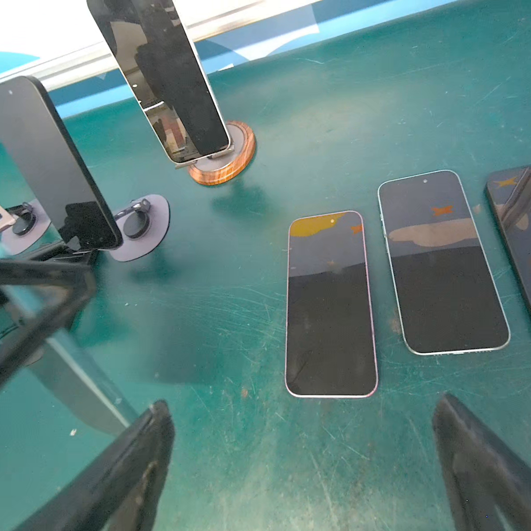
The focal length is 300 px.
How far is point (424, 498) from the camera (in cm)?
18.5
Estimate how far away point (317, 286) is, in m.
0.260
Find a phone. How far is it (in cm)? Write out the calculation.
Location: (331, 358)
Edges: (331, 213), (331, 397)
Size in the image = 397 - 213 = 184 px
Physical size ≈ 15.0 cm
Depth = focal length * physical size / size in the image = 300 * 15.0 / 184 = 24.5 cm
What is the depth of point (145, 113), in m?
0.291
